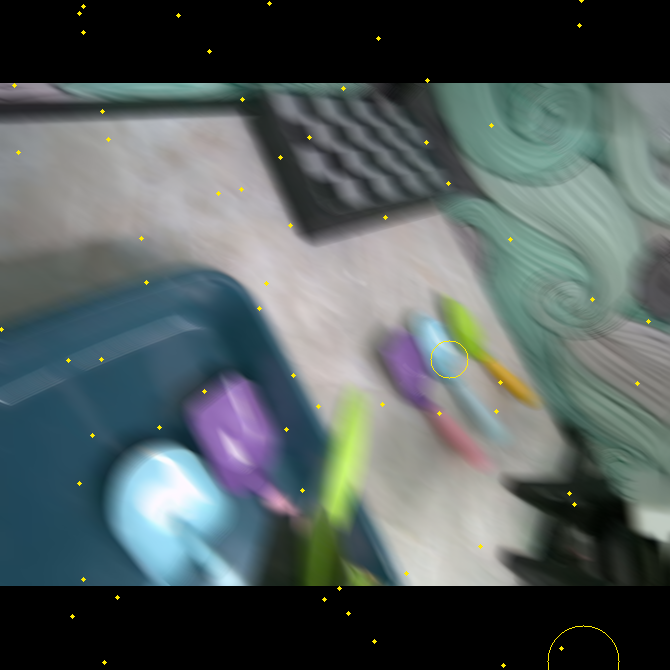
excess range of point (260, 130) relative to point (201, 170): 63 mm.
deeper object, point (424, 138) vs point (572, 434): Point (572, 434).
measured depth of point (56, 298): 264 mm.
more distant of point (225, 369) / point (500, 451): Point (500, 451).
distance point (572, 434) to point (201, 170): 792 mm.
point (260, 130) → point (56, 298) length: 310 mm.
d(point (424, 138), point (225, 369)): 552 mm.
